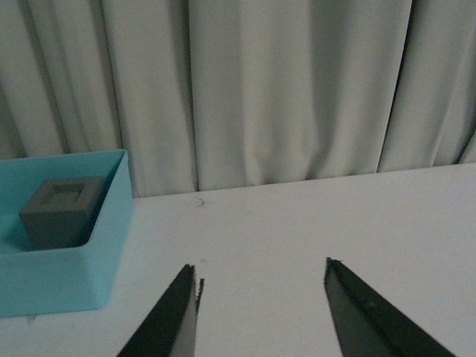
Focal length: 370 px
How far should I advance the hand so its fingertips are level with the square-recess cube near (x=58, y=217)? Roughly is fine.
Approx. 31cm.
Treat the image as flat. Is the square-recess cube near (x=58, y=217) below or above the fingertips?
Above.
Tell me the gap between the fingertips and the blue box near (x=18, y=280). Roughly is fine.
Approx. 38cm.
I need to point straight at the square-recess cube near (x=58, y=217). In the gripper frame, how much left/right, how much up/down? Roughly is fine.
Left by 21cm and down by 20cm.
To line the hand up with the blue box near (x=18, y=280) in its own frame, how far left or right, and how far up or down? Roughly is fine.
Left by 22cm and down by 21cm.
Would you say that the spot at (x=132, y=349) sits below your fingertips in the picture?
Yes.
